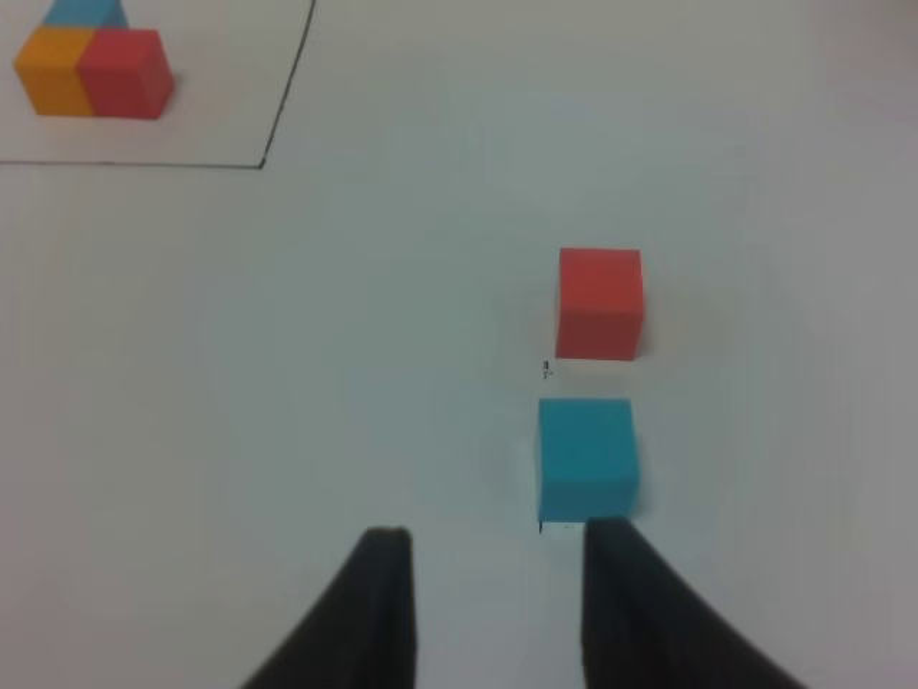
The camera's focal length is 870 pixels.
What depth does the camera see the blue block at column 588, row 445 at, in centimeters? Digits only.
36.6
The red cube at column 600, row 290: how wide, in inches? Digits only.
1.6
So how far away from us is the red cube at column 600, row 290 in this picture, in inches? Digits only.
16.5
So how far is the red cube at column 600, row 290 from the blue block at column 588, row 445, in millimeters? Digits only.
87
